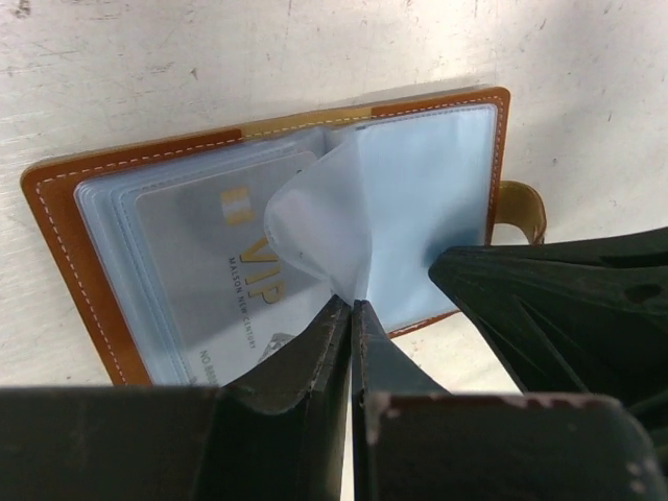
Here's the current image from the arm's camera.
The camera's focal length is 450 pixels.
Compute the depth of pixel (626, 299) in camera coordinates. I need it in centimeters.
11.8 cm
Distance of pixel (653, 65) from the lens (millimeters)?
210 mm
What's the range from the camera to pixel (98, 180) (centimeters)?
12.8 cm
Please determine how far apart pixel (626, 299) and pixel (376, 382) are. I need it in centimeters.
8.4 cm
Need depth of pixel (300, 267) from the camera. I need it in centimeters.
15.2 cm
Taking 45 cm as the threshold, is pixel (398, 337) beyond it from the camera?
no
